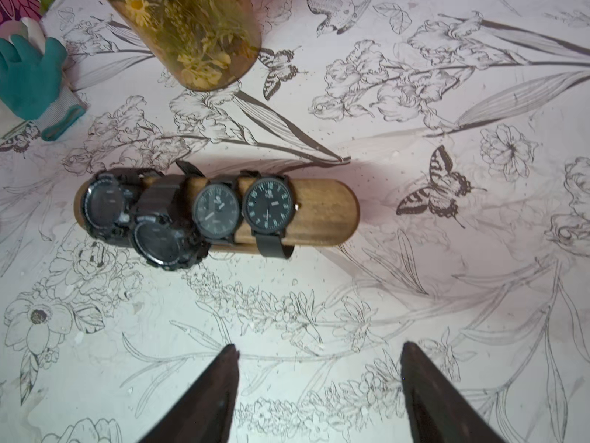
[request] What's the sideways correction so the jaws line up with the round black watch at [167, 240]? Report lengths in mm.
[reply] 119 mm to the left
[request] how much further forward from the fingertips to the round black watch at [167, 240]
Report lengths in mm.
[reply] roughly 101 mm
